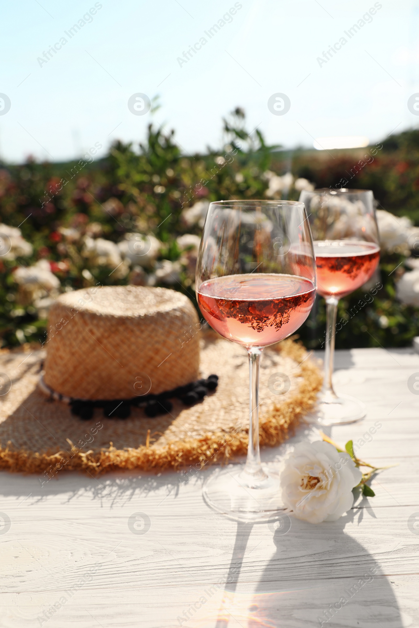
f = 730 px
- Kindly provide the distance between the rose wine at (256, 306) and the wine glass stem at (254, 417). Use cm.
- 9.8 centimeters
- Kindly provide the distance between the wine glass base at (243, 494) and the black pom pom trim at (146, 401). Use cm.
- 17.7 centimeters
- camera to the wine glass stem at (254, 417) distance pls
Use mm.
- 571 millimeters
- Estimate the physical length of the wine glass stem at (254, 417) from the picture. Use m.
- 0.107 meters
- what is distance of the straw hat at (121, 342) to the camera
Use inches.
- 28.0 inches
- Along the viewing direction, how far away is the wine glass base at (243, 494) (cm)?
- 56.4 centimeters
